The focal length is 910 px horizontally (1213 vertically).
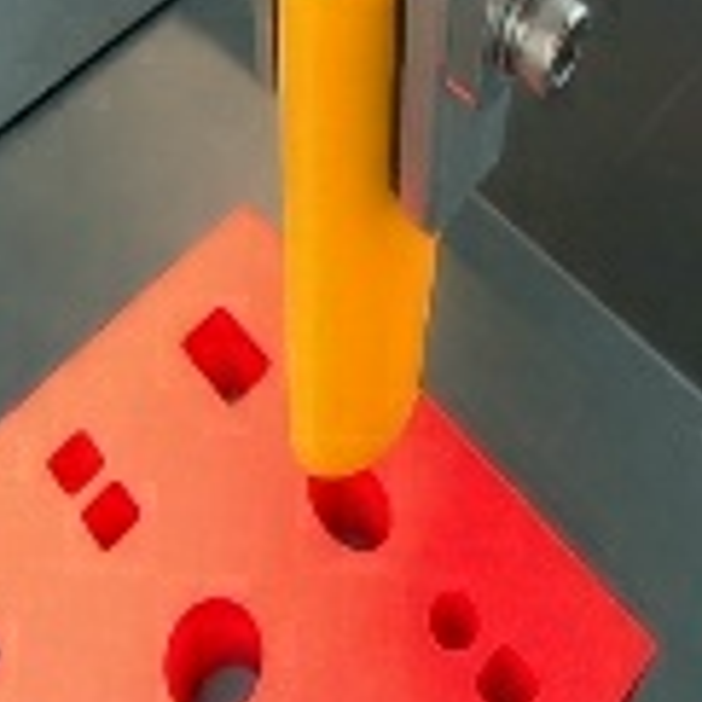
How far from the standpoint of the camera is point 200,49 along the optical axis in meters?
0.542

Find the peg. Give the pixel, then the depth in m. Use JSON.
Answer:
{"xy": [351, 229], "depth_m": 0.144}

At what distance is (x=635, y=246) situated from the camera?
1.407ft

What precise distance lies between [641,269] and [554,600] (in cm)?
15.0

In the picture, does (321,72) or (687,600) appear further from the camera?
(687,600)

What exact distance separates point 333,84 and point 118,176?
395 millimetres

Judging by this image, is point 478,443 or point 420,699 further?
point 478,443

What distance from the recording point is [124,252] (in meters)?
0.473

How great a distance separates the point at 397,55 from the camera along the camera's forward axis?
0.124 metres

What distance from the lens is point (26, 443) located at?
0.366 metres

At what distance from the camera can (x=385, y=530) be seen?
1.194ft

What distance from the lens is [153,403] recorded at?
0.374 m

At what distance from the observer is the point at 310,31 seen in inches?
4.76

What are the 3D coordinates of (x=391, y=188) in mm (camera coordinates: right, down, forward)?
(6, -19, 140)

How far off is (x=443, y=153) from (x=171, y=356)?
27.3 centimetres

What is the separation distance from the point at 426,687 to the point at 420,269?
0.621ft

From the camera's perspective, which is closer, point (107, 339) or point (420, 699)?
point (420, 699)

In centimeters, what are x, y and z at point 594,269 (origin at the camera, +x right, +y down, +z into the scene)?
(12.0, -3.1, 45.0)
